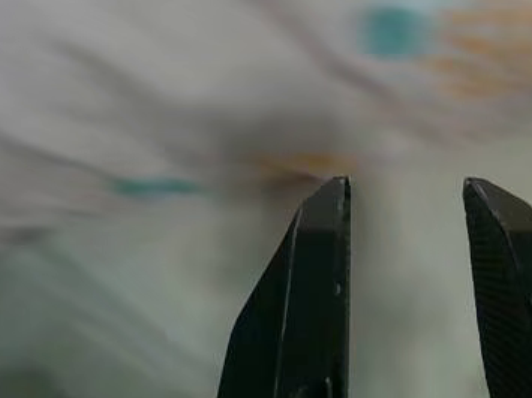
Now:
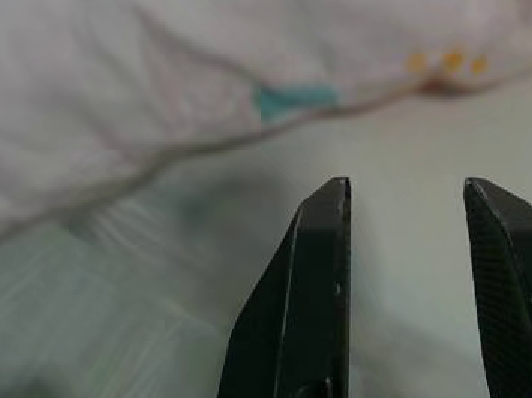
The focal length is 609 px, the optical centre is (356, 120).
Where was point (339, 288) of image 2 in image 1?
on the gripper
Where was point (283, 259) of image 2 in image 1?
on the gripper
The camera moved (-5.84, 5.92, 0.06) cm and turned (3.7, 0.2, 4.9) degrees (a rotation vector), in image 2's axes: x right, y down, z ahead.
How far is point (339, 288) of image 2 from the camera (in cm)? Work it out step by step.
Same point in image 1: it moves with the camera, so can't triangulate
Depth: about 8.0 cm
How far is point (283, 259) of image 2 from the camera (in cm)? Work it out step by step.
Same point in image 1: it moves with the camera, so can't triangulate
Depth: about 8.5 cm
